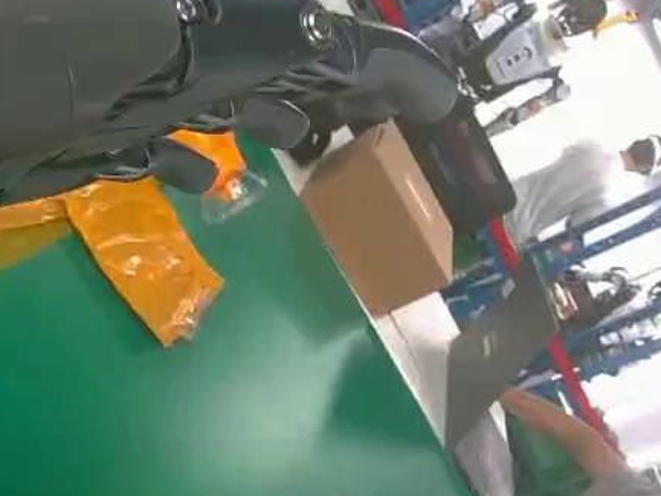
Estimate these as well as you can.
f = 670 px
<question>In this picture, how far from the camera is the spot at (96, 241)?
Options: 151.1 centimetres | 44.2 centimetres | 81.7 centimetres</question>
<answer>44.2 centimetres</answer>
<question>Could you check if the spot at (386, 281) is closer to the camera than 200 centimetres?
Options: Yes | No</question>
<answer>Yes</answer>
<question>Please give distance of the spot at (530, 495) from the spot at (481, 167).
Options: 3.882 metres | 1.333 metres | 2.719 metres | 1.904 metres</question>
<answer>1.904 metres</answer>
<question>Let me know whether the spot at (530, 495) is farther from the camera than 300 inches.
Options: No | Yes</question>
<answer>No</answer>
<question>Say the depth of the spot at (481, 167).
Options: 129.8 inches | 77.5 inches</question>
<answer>77.5 inches</answer>
